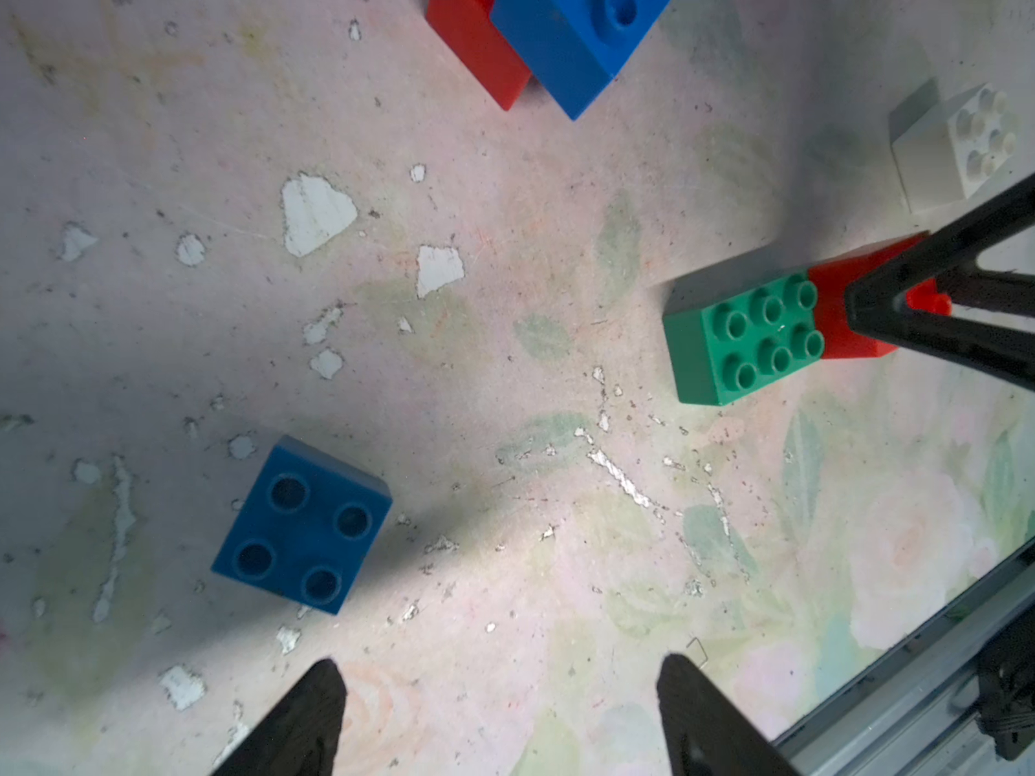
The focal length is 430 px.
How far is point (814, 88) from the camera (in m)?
0.168
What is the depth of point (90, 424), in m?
0.105
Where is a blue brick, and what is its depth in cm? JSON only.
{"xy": [313, 513], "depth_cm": 10.7}
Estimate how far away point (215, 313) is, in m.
0.111
